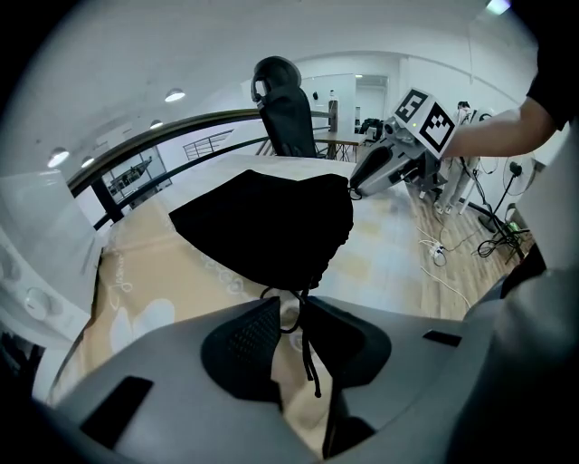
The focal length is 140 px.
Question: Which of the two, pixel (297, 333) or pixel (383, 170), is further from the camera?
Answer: Pixel (383, 170)

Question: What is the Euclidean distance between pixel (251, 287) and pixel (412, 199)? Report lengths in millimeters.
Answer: Around 315 mm

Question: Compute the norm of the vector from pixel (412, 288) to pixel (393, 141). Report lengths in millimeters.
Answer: Around 221 mm

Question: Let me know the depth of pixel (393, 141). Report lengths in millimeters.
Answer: Around 170 mm

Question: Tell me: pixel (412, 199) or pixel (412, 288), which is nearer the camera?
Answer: Pixel (412, 288)

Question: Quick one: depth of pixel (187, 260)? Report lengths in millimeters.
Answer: Around 158 mm

